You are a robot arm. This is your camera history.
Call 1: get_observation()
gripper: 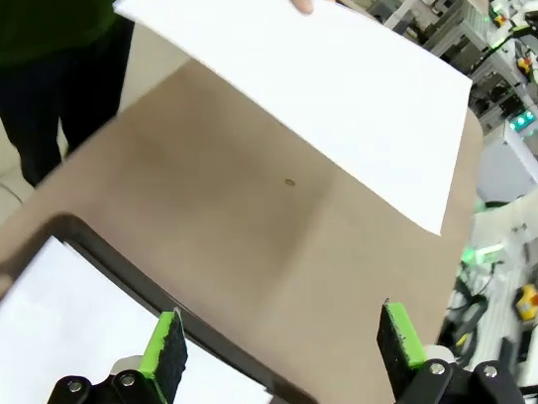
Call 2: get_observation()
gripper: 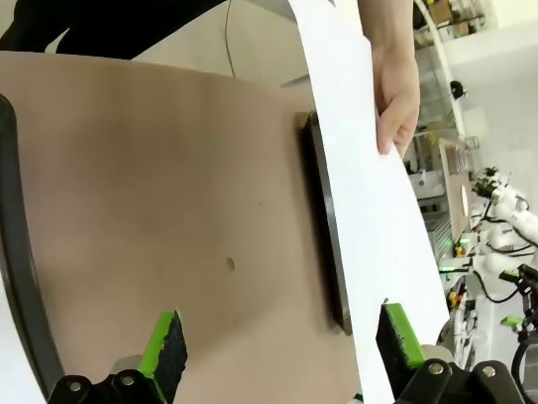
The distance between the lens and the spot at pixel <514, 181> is 407.6 centimetres.
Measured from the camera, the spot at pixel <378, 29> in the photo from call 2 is 30.7 centimetres away.
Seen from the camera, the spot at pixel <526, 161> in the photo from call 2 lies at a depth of 393.9 centimetres.
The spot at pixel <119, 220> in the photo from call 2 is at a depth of 31.7 centimetres.
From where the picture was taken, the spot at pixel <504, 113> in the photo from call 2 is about 405.3 centimetres away.
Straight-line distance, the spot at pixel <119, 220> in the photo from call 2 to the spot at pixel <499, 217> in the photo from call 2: 211.5 centimetres.
